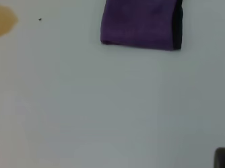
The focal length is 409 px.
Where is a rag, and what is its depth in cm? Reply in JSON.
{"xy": [141, 13], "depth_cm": 59.0}
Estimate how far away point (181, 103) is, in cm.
52.6
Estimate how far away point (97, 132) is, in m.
0.504
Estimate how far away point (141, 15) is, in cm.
58.7
